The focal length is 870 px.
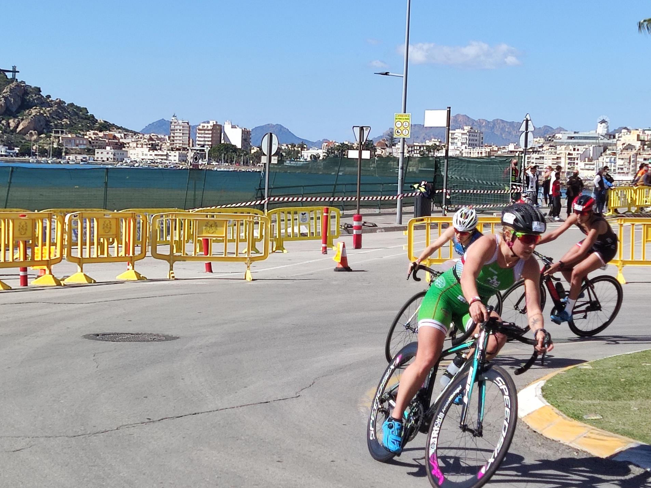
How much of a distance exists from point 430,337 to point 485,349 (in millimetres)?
528

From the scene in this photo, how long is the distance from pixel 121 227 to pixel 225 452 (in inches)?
444

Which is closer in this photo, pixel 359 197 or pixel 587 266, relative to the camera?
pixel 587 266

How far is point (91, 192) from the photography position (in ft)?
105

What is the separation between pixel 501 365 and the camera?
9145mm

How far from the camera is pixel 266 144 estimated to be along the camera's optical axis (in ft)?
88.6

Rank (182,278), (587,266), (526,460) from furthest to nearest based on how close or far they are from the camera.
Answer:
1. (182,278)
2. (587,266)
3. (526,460)

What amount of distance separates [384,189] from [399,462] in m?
35.7

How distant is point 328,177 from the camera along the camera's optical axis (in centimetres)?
3997

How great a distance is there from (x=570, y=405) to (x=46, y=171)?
90.8 ft

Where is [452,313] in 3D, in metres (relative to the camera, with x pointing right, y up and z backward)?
(0.85, -0.47, -5.84)

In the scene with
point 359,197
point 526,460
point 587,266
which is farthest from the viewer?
point 359,197

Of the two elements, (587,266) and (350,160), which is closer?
(587,266)

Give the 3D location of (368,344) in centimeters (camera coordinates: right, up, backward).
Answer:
(52, -120, -1032)

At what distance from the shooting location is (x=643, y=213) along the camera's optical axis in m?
34.3

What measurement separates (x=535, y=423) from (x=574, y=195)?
22.7m

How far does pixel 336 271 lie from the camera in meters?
17.8

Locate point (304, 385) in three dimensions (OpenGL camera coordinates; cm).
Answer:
(-20, -133, -817)

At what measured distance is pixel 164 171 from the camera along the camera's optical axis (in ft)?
112

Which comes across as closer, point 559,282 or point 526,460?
point 526,460

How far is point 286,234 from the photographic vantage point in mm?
22600

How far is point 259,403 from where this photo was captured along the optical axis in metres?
7.45

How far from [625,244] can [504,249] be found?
56.8ft
